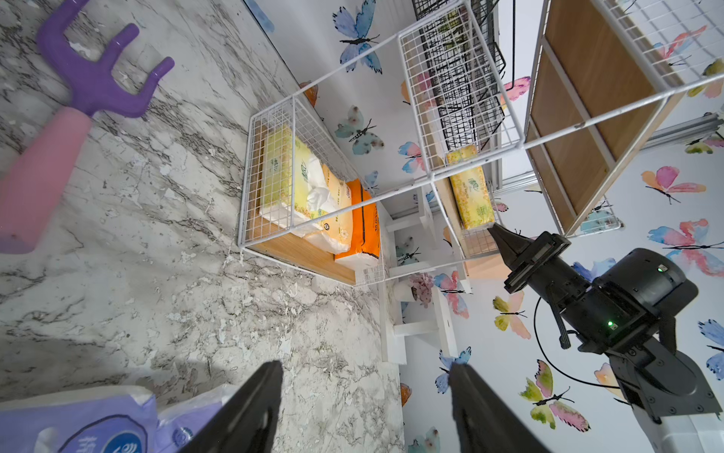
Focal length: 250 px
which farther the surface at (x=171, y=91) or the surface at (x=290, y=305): The surface at (x=290, y=305)
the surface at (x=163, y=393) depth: 20.9 centimetres
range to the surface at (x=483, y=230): 44.8 centimetres
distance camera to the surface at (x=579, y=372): 60.1 centimetres
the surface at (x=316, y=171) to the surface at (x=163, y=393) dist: 29.0 centimetres
